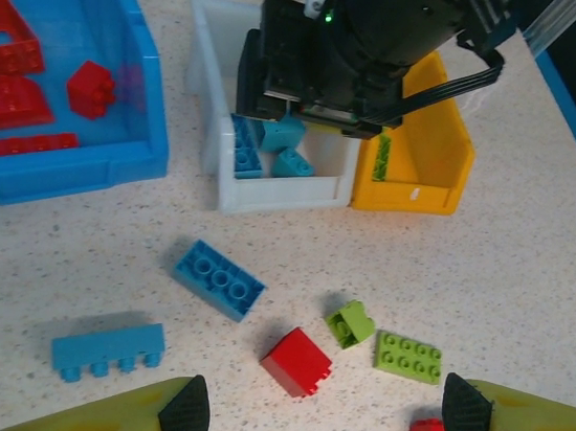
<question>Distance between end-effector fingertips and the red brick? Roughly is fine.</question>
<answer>approx 0.21m</answer>
